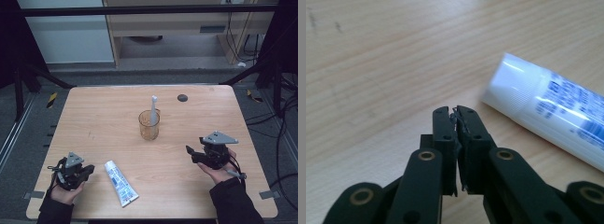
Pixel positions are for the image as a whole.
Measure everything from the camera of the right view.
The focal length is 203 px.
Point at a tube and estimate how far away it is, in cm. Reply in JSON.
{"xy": [561, 114], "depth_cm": 11.7}
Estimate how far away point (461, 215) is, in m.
0.122
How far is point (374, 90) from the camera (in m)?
0.160
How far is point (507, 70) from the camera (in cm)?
12.3
